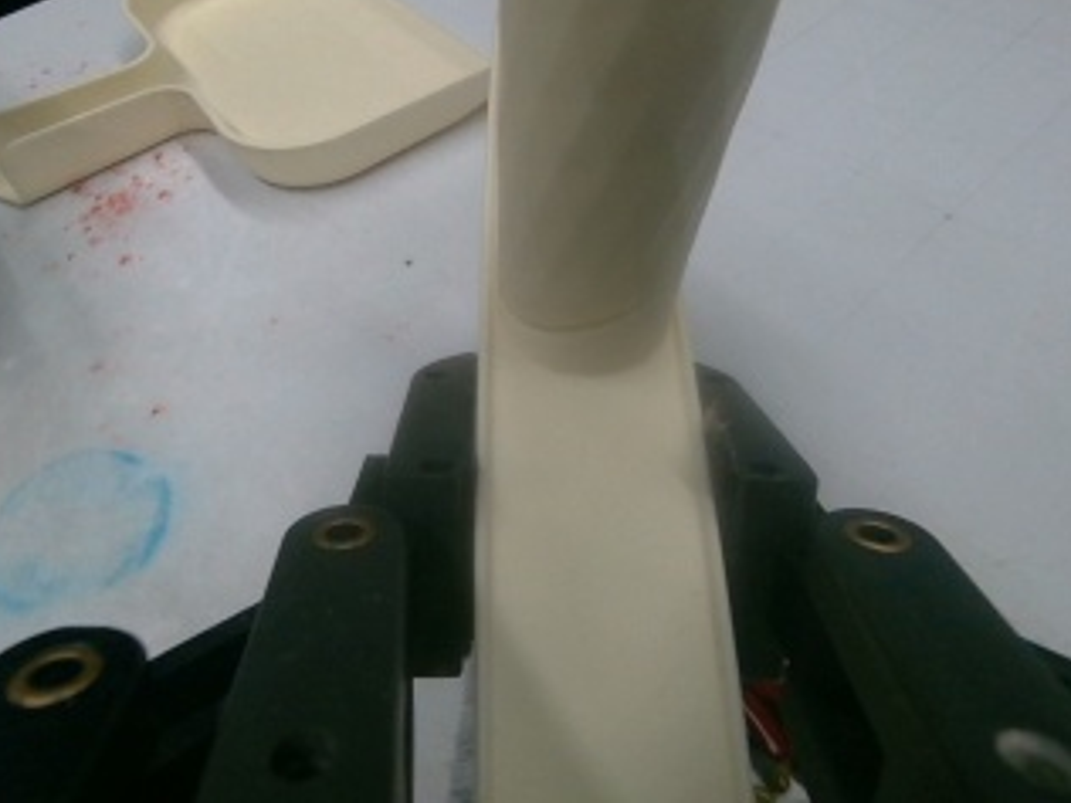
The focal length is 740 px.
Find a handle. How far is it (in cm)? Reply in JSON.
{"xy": [35, 147], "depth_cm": 25.3}
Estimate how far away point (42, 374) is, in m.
0.218
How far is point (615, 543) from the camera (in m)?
0.082
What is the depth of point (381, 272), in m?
0.227
